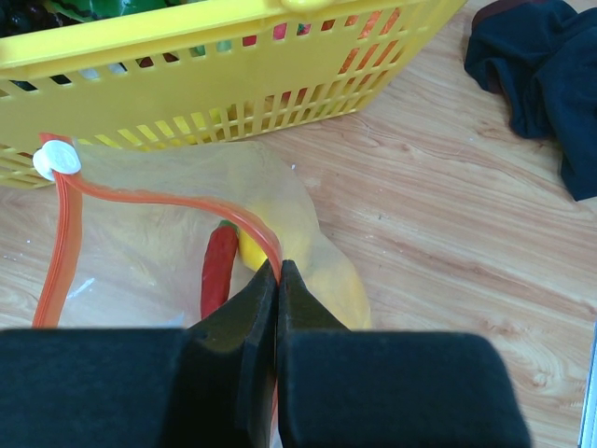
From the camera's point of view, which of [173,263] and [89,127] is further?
[173,263]

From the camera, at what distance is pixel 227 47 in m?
0.220

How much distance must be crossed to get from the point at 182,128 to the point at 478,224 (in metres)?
0.335

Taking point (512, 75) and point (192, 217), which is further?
point (512, 75)

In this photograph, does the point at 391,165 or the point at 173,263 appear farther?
the point at 391,165

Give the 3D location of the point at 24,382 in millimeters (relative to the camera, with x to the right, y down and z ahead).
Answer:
(-23, 14, 30)

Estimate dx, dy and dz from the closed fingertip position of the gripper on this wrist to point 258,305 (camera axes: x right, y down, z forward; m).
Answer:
(-0.003, 0.002, -0.054)

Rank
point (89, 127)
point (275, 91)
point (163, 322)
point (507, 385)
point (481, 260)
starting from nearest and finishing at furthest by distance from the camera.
point (507, 385) < point (89, 127) < point (275, 91) < point (163, 322) < point (481, 260)

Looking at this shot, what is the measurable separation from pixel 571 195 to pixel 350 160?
0.886 feet

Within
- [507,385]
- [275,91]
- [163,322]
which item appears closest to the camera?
[507,385]

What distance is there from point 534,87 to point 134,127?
1.357 ft

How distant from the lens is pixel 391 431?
0.028 meters

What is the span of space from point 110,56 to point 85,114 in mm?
85

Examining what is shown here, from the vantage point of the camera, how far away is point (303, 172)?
407 mm

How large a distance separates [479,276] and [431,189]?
0.364 ft

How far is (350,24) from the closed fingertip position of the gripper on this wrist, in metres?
0.169

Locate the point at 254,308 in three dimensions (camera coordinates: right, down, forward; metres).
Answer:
(-0.011, 0.022, 0.093)

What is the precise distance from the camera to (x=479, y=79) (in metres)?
0.436

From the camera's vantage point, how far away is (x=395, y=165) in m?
0.417

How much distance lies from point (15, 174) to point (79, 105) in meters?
0.139

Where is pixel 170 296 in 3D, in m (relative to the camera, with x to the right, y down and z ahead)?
(-0.129, 0.077, 0.373)

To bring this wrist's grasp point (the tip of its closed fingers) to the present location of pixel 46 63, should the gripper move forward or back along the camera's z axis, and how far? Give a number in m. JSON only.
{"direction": "forward", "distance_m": 0.020}

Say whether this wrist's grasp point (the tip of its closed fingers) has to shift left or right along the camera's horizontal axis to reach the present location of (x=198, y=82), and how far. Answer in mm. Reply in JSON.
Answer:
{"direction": "left", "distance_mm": 59}

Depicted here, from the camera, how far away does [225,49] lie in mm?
220

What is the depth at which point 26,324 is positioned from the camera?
0.357 meters

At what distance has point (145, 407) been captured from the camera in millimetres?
29

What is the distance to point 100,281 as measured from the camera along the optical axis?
0.369 metres
